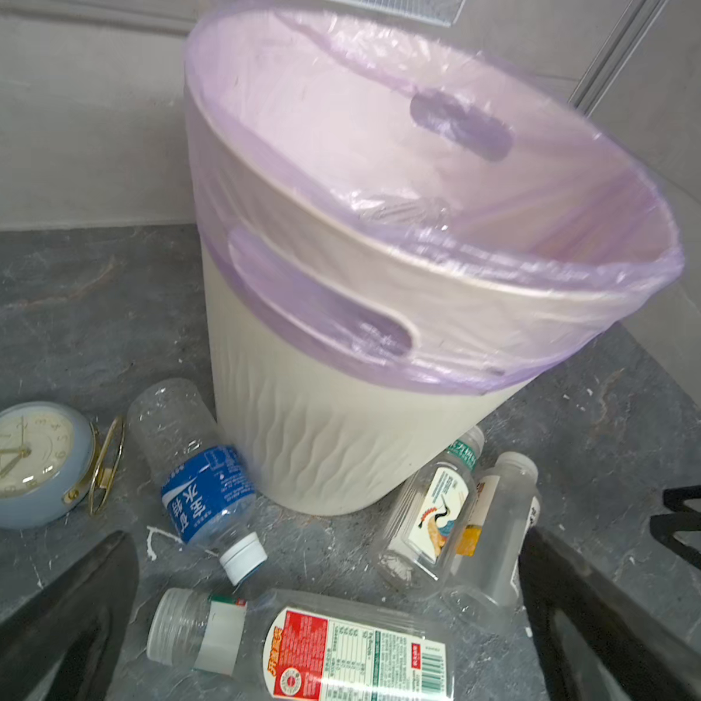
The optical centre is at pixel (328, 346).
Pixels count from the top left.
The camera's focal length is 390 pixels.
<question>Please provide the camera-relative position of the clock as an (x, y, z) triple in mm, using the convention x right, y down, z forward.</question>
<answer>(-225, 91, 296)</answer>
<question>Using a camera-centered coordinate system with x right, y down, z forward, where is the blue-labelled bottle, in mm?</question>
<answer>(-100, 103, 299)</answer>
